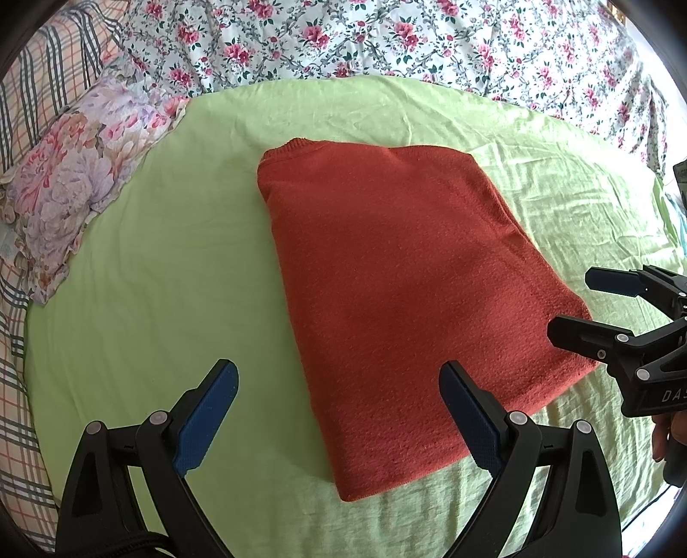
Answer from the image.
- Say the depth of point (473, 475). Tell me briefly.
- 15.3 cm from the camera.
- Say the depth of point (513, 449). Tell me briefly.
- 4.9 cm from the camera.
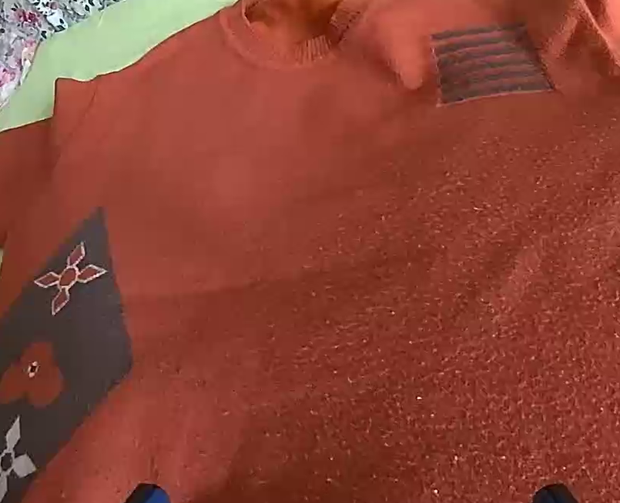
- Say the depth of point (523, 220). Tell me briefly.
- 18.2 cm from the camera.
- Say the depth of point (201, 488). Tell me briefly.
- 15.4 cm from the camera.
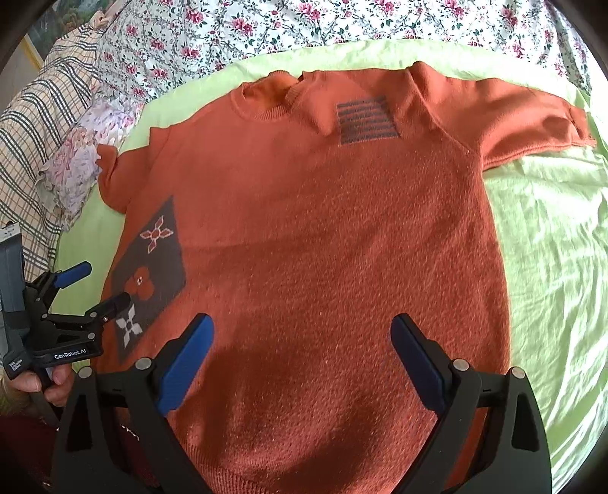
- Say the depth of point (273, 151). Tell me briefly.
- 25.4 cm from the camera.
- Say the depth of point (376, 434). Tell me briefly.
- 10.2 cm from the camera.
